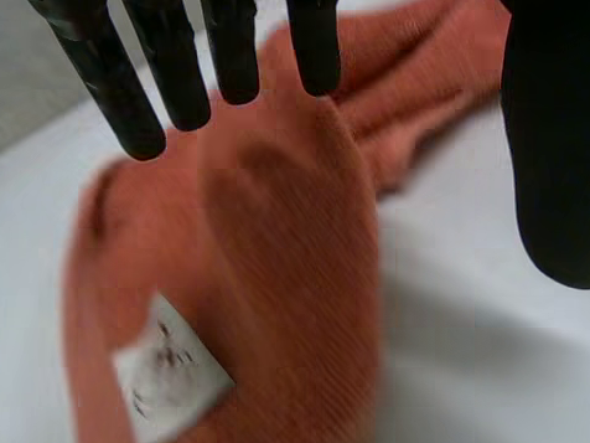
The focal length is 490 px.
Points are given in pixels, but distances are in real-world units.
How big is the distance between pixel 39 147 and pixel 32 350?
0.40 m

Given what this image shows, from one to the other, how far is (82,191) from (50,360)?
181 mm

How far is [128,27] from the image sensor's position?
2.206ft

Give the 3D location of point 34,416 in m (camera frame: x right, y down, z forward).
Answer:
(-0.102, 0.076, 0.192)

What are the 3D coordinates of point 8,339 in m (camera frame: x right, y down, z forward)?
(-0.142, 0.059, 0.245)

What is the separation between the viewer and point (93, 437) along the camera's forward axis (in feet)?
0.55

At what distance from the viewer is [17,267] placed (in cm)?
30.8

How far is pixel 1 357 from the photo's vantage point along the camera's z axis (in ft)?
0.77

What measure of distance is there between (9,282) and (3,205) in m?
0.16

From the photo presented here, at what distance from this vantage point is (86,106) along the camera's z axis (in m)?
0.64

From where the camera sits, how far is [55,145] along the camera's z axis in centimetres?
52.6

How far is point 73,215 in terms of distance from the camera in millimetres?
341

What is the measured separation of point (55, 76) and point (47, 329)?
50.6 cm

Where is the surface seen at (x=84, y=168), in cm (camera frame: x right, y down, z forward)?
(-17.5, -4.5, 41.5)

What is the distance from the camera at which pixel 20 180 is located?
1.534 feet

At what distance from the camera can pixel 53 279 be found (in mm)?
275

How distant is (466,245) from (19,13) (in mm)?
639

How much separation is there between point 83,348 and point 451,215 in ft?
0.52
